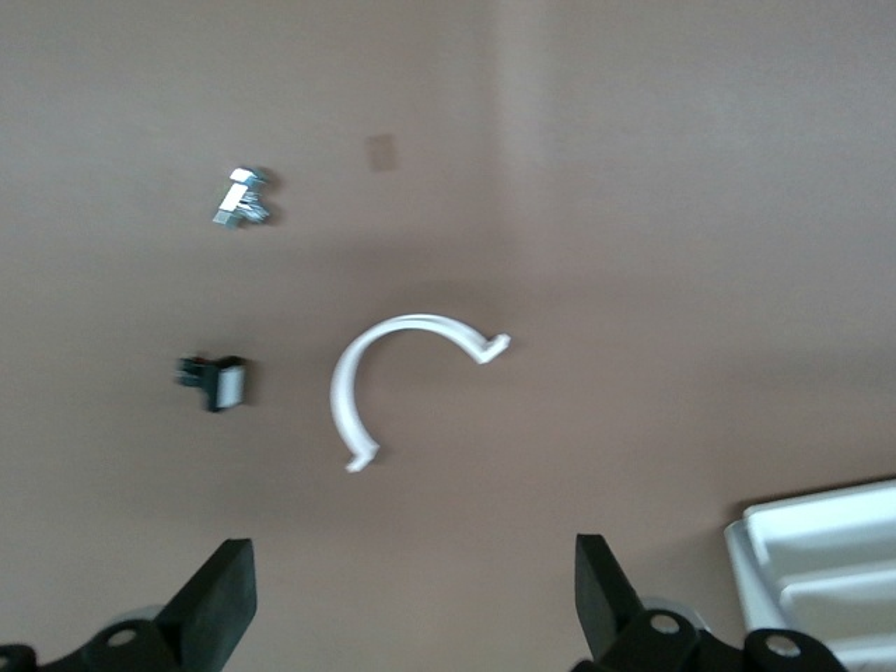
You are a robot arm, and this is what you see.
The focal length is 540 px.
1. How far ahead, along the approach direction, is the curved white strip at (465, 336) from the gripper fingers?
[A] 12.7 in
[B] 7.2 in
A
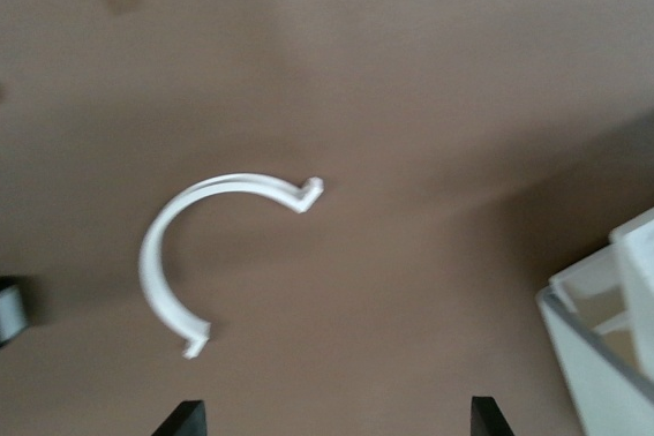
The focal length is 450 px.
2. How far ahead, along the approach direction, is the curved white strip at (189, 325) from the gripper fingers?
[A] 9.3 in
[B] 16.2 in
A
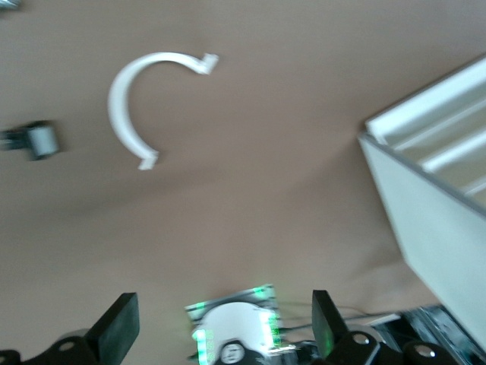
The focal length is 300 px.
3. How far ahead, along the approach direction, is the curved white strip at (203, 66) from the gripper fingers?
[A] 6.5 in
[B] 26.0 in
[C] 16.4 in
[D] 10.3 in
D
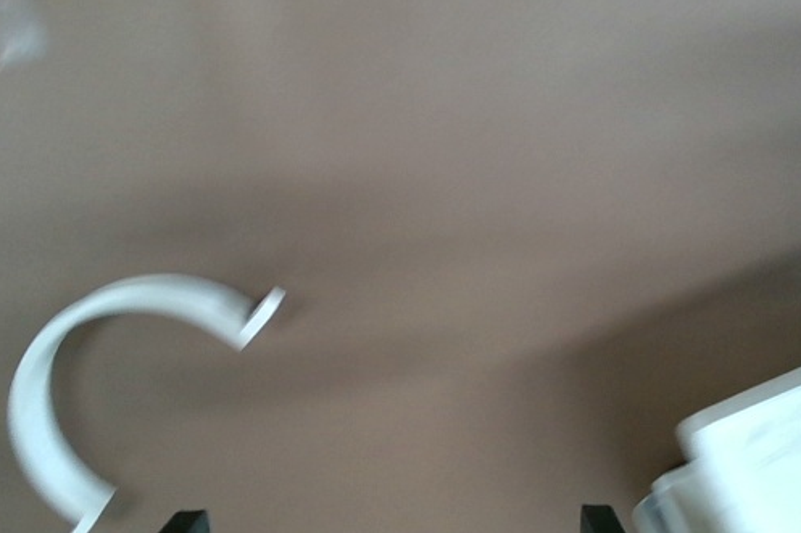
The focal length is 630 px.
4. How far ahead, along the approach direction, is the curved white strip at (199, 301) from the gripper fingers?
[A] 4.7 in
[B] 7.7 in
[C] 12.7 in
B
